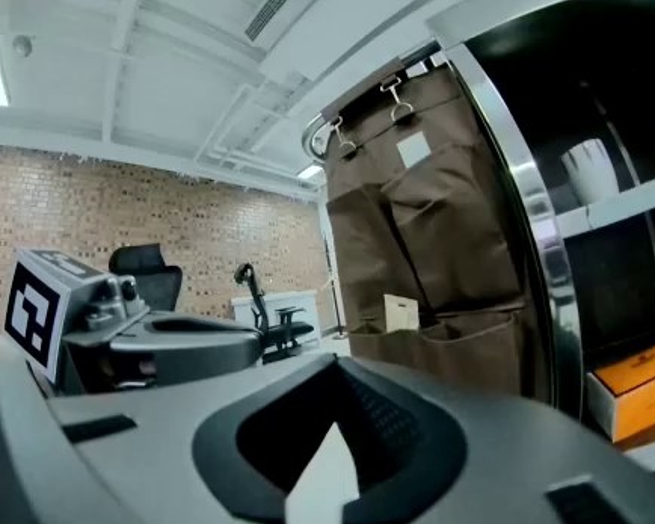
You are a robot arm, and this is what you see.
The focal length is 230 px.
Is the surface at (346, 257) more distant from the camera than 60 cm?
no
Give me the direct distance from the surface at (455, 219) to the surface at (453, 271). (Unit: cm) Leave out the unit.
5.9
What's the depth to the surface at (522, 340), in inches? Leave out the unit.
7.4
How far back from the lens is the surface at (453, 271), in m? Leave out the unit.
0.230
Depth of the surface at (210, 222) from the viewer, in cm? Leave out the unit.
267.9
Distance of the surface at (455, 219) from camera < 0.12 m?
no
